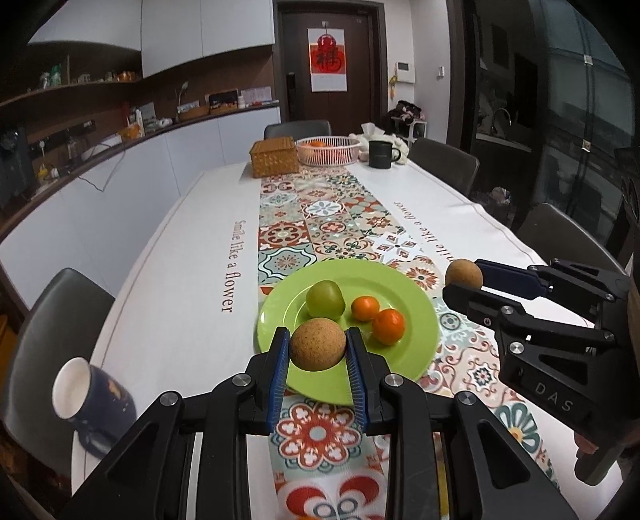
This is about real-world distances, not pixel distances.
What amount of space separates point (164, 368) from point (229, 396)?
0.861ft

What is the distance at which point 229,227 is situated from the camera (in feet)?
1.709

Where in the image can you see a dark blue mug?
(91,400)

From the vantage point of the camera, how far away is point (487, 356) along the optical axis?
24.4cm

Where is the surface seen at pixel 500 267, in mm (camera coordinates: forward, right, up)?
(128, 119, 3)

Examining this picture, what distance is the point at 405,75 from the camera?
5.215ft

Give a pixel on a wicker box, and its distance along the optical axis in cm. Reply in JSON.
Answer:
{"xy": [274, 161], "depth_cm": 74.7}

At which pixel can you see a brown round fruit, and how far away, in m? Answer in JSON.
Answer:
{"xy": [317, 343], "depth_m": 0.106}

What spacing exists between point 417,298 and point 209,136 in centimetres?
182.8

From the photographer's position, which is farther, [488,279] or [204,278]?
[204,278]

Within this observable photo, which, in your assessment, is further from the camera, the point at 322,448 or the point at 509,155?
the point at 509,155

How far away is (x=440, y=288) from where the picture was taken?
34.2cm

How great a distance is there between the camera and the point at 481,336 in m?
0.268

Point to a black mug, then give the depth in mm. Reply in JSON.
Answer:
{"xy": [381, 154], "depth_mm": 768}

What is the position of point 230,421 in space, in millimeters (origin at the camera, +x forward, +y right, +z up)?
(60, -26, -44)

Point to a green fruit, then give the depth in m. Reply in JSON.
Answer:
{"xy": [325, 299], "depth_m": 0.278}

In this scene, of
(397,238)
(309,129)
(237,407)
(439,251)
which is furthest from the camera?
(309,129)

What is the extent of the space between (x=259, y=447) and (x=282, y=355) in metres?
0.163

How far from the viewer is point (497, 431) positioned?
4.8 cm

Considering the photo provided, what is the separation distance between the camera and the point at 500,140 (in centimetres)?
155.9

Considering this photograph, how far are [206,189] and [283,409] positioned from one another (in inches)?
30.16

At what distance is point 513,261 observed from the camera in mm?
383

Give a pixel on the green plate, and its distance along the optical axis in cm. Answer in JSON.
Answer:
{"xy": [416, 303], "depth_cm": 30.0}
